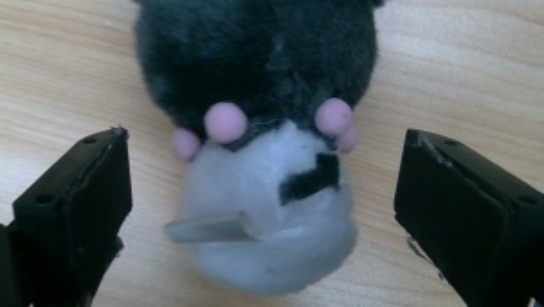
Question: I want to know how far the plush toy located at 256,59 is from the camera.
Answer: Close to 0.095 metres.

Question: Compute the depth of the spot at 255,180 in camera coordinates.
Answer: The depth is 0.096 metres.

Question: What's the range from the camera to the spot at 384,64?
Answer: Depth: 0.148 metres.

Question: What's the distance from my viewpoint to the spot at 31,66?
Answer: 0.134 metres or so.

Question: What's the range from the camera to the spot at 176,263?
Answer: The depth is 0.146 metres.

